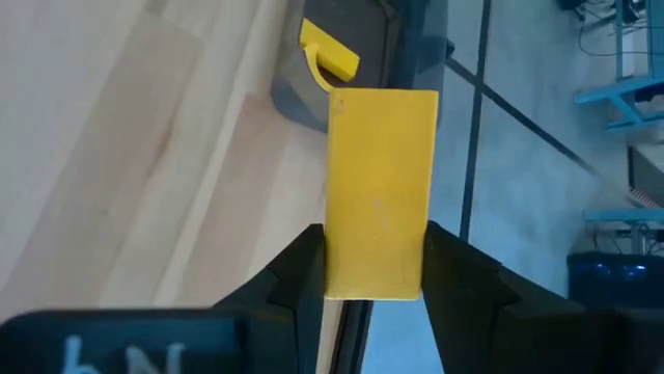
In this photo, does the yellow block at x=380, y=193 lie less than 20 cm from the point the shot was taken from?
yep

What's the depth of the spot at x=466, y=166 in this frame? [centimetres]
178.4 cm

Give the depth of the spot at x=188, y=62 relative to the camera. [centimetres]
26.8 cm

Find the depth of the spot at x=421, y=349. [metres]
1.466 m

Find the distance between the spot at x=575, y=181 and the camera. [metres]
2.437 m

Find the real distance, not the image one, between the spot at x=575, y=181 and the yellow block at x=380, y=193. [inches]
115.3 in

